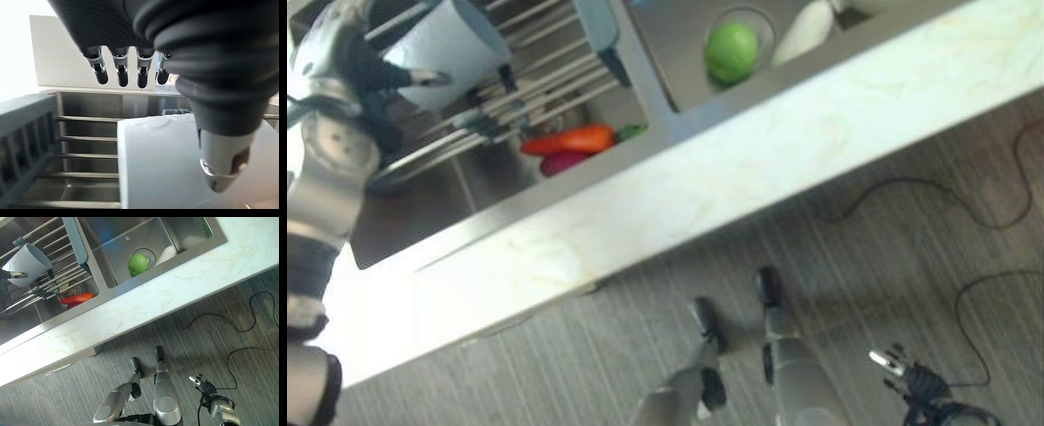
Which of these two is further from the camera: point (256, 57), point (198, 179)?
Point (198, 179).

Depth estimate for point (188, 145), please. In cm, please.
9.2cm.

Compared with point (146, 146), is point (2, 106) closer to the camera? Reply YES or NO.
NO.

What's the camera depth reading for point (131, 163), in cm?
8.4cm.

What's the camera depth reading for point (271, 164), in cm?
9.0cm.

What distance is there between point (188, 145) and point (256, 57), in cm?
6.4cm.

